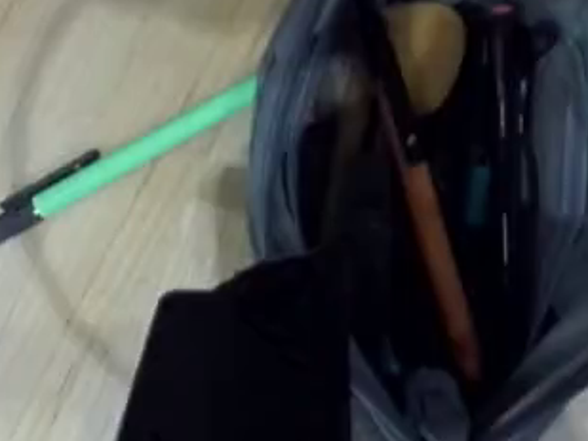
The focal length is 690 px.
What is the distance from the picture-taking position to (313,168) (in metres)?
0.25

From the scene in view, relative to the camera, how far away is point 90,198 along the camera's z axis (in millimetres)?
290

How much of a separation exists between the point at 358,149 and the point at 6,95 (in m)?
0.14

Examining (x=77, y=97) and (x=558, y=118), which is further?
(x=77, y=97)

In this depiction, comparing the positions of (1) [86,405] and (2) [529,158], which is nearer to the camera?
(2) [529,158]

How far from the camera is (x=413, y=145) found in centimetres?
24.3

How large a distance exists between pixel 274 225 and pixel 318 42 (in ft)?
0.22

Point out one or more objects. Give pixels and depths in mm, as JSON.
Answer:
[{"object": "orange pen", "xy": [436, 261], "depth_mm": 247}, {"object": "green pen", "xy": [118, 166], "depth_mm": 280}]

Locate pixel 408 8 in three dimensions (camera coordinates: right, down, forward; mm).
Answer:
(41, -77, 247)

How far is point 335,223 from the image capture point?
24.7 cm

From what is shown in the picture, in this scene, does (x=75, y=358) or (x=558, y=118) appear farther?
(x=75, y=358)

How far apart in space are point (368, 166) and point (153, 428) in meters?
0.15

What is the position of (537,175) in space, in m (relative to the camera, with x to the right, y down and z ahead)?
(0.088, -0.016, 0.245)

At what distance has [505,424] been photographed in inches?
8.30

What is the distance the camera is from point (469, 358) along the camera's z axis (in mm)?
247

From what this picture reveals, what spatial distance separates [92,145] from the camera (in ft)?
0.94

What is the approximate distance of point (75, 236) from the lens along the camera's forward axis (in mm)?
293

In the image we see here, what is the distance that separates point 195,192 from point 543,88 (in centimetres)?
14.3
